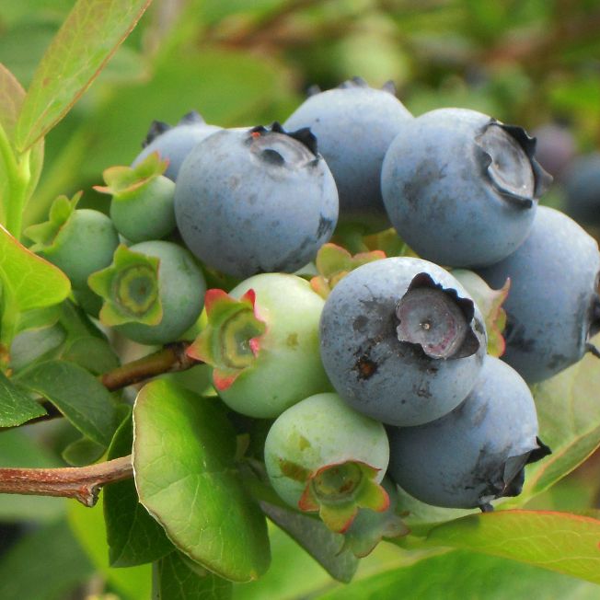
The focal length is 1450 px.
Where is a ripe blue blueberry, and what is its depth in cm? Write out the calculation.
Location: (551, 296)
Opposite edges: (540, 379), (559, 212)
Size in the image = √((559 − 540)² + (379 − 212)²) = 168 px
Real size ≈ 1.5 cm
Depth = focal length × real size ÷ size in the image = 1450 × 1.5 ÷ 168 = 12.9 cm
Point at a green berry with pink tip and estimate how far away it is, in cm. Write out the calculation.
Location: (263, 343)
Opposite edges: (263, 273), (263, 417)
Size in the image = 417 − 273 = 144 px
Real size ≈ 1.2 cm
Depth = focal length × real size ÷ size in the image = 1450 × 1.2 ÷ 144 = 12.1 cm
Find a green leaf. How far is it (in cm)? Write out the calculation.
Location: (196, 481)
Opposite edges: (150, 384), (244, 579)
Size in the image = √((244 − 150)² + (579 − 384)²) = 216 px
Real size ≈ 1.7 cm
Depth = focal length × real size ÷ size in the image = 1450 × 1.7 ÷ 216 = 11.4 cm
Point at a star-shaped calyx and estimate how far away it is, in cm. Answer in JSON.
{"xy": [339, 491], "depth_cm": 11.6}
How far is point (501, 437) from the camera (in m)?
0.117
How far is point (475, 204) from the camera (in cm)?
12.1
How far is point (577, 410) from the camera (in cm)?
14.0
